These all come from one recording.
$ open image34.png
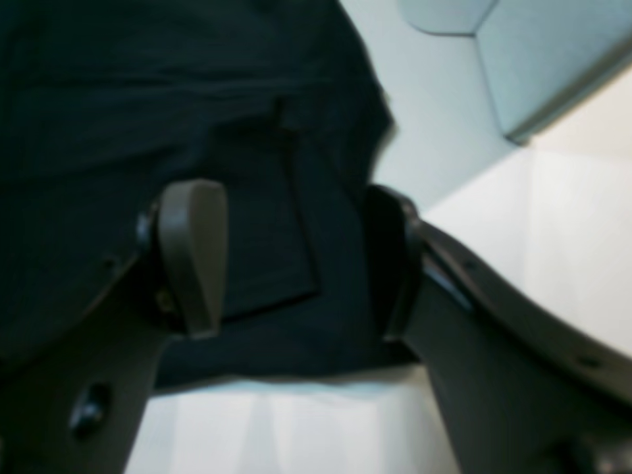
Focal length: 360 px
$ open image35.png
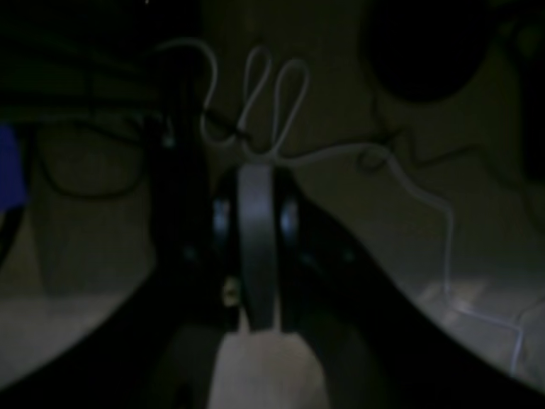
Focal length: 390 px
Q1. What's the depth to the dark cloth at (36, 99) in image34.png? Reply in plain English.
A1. It's roughly 22.9 cm from the lens.

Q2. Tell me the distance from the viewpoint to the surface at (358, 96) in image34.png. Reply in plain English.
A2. Somewhere near 27.7 cm.

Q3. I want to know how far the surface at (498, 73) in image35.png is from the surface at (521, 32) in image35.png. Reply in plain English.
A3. Close to 5.0 cm.

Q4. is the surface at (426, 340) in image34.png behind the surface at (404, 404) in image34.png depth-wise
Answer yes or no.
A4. No.

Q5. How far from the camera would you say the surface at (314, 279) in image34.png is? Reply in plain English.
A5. It's about 22.3 cm away.

